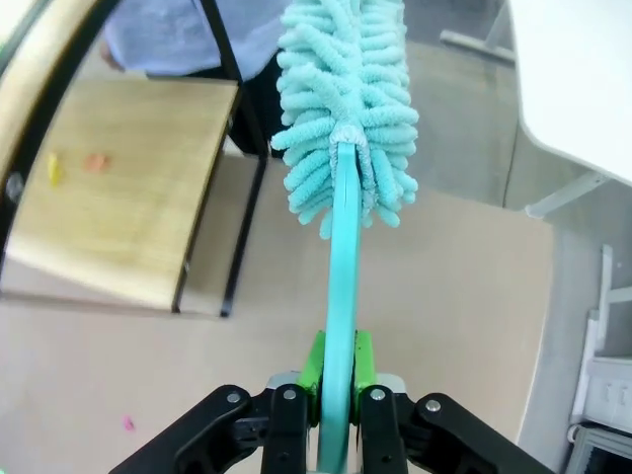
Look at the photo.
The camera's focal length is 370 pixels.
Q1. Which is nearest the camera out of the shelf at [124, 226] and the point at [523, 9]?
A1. the shelf at [124, 226]

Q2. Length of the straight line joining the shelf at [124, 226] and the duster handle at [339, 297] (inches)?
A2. around 9.4 in

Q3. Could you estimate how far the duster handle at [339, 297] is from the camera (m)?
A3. around 0.118 m

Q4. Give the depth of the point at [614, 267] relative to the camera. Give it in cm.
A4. around 116.5 cm

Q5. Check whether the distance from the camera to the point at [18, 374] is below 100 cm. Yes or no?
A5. yes

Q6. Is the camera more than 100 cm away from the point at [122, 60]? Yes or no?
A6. no

